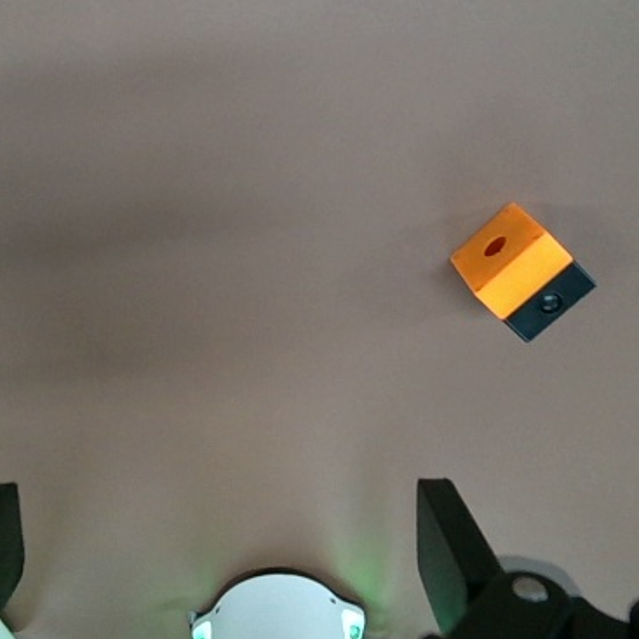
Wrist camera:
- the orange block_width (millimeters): 70
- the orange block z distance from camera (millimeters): 513
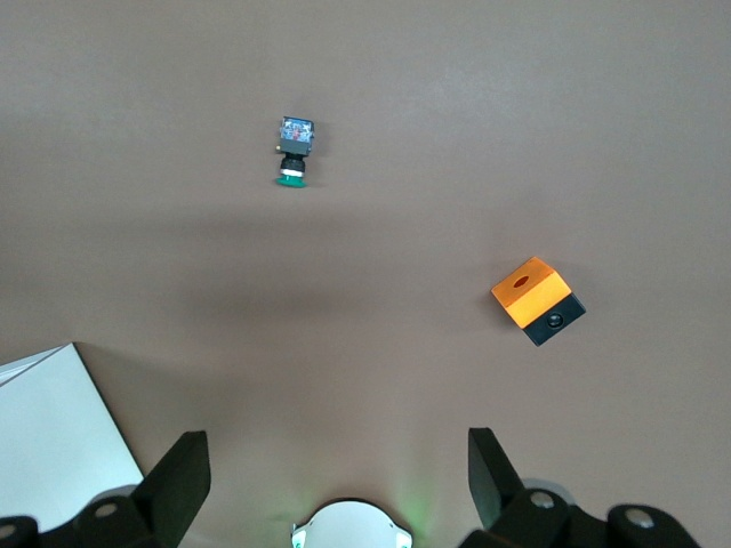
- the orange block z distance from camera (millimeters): 504
